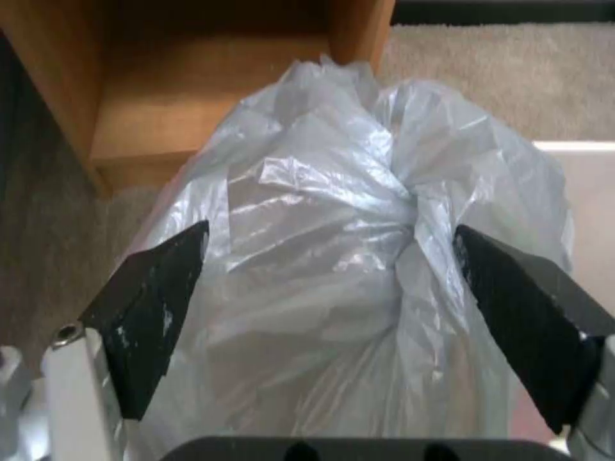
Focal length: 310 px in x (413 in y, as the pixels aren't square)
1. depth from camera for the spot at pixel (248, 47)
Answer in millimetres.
approx. 547 mm
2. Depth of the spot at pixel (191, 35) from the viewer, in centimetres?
approx. 54.4 cm
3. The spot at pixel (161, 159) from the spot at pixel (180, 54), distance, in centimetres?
approx. 16.4 cm
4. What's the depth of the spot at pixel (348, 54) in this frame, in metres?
approx. 0.459 m
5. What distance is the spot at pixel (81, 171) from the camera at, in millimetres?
approx. 480 mm
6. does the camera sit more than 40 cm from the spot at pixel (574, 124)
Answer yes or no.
yes
